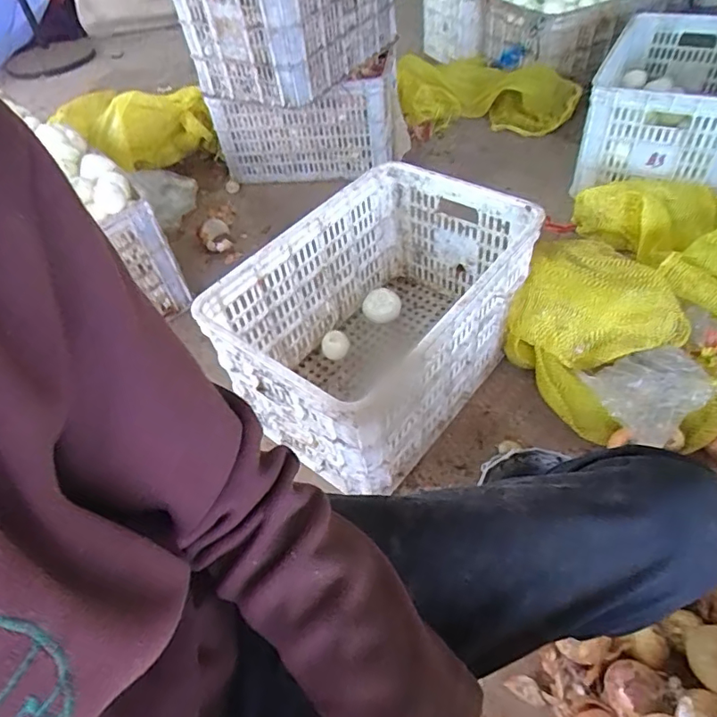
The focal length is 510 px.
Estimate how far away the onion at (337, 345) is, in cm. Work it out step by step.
Edge pixels: (335, 329), (335, 361)
Physical size ~ 6.3 cm
Size in pixels = 361 - 329 = 32 px
Depth = focal length * physical size / size in pixels = 510 * 6.3 / 32 = 100.4 cm
